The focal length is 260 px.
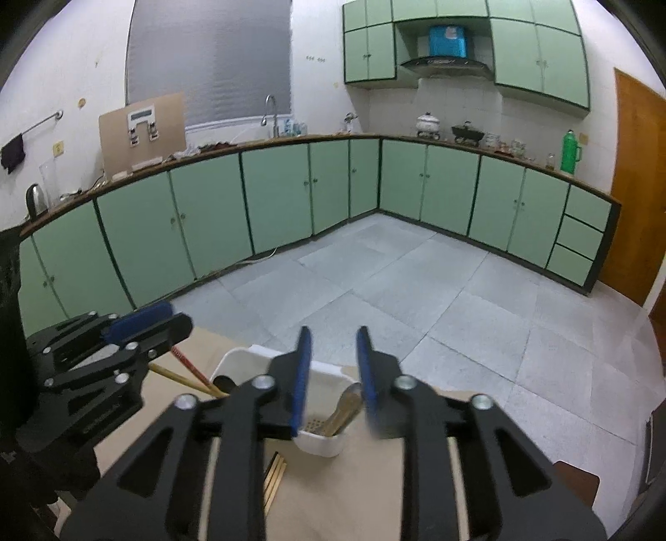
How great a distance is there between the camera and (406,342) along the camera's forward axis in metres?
1.081

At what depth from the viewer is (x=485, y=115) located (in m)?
1.684

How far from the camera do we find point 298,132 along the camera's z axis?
78.95 inches

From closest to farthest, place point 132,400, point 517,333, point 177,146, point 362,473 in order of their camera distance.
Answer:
point 132,400, point 362,473, point 517,333, point 177,146

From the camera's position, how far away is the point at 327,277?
1524 mm

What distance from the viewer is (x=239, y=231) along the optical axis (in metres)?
1.513

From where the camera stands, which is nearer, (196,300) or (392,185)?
(196,300)

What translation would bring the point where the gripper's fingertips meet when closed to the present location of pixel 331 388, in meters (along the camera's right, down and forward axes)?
(-0.003, 0.085, 0.120)

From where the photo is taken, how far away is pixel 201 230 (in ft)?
4.348

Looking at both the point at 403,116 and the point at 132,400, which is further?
the point at 403,116

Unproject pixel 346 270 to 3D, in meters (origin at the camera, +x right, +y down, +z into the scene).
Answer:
(0.079, -0.016, 1.593)

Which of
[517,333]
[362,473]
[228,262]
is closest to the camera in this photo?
[362,473]

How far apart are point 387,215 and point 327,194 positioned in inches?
31.56

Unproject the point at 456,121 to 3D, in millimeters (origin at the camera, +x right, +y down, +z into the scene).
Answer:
(1175, -1448, 1918)

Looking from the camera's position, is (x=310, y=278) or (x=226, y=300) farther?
(x=310, y=278)

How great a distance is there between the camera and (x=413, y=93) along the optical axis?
6.792 feet

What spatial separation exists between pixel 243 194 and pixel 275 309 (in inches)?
28.60

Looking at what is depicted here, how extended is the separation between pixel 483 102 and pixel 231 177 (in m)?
2.217

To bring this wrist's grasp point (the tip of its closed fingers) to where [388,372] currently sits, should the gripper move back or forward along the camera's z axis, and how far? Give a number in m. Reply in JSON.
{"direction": "back", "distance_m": 0.037}

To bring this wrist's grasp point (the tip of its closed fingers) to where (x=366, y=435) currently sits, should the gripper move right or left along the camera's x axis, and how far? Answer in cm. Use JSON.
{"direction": "right", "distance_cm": 4.3}

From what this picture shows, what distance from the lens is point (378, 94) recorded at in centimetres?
234.6

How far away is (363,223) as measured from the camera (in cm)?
223.8

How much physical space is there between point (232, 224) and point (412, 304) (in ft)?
3.750

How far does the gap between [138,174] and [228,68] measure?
1.172 metres

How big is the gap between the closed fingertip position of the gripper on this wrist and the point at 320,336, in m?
1.032

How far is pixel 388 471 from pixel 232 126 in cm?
215.2

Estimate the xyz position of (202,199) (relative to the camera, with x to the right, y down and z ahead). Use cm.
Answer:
(-73.7, -41.2, 125.1)
